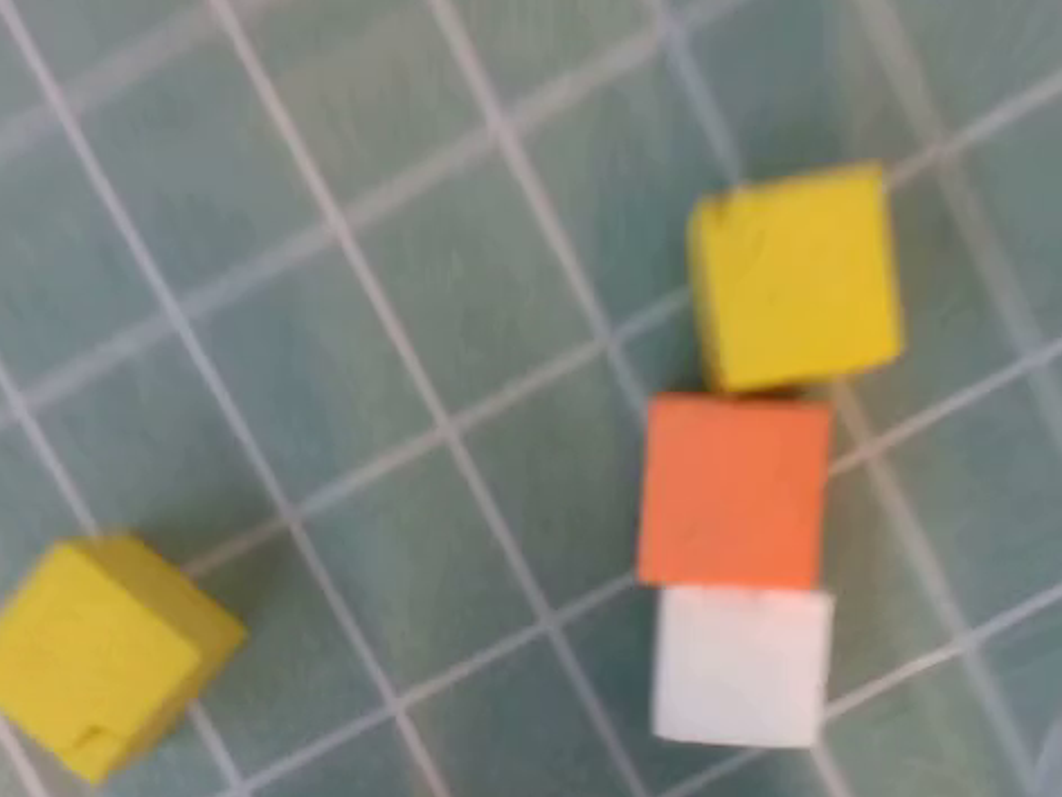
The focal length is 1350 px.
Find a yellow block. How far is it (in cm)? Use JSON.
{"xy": [102, 647], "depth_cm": 26.4}
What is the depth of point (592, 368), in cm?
29.5
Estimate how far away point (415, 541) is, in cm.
29.8
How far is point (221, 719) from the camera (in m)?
0.302
